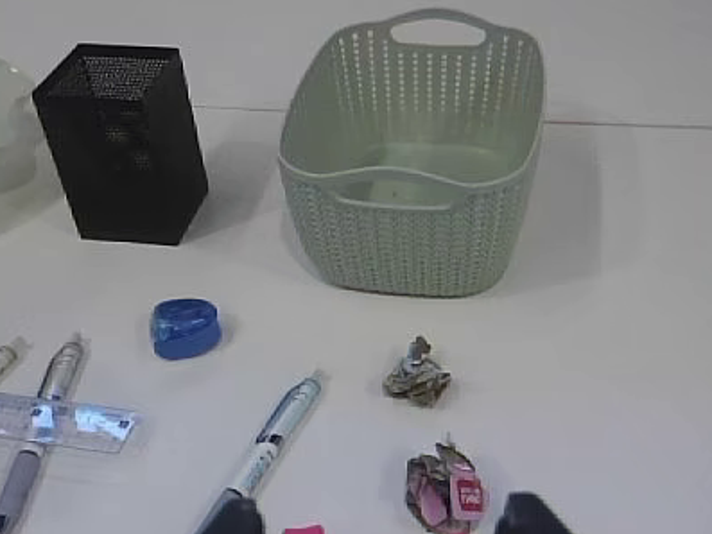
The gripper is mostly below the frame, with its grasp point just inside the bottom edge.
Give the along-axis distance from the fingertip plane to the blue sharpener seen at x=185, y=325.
0.370 m

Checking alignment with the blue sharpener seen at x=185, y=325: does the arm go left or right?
left

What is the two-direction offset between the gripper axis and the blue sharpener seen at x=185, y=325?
left by 0.102 m; down by 0.132 m

